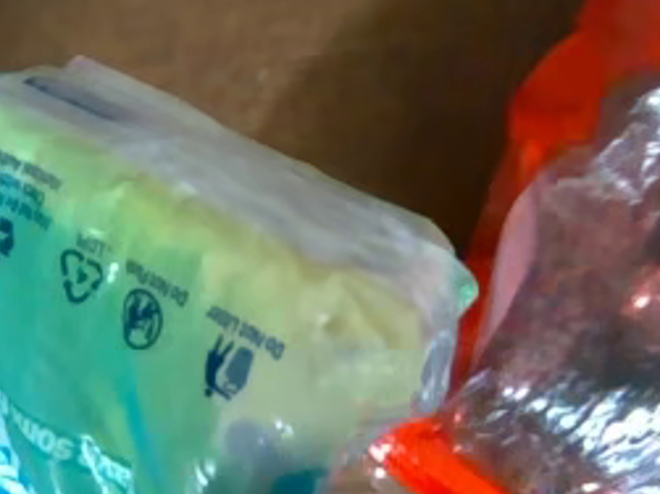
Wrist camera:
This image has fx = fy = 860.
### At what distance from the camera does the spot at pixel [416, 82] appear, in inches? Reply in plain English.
Around 6.8 in.

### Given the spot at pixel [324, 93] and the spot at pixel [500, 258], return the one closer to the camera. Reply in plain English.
It's the spot at pixel [500, 258].

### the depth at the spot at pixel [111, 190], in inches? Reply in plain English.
2.9 in from the camera.

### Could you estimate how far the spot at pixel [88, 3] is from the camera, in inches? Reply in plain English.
The depth is 6.8 in.

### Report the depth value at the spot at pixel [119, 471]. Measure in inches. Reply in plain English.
About 2.7 in.

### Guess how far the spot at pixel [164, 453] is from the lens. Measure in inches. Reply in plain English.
About 2.7 in from the camera.

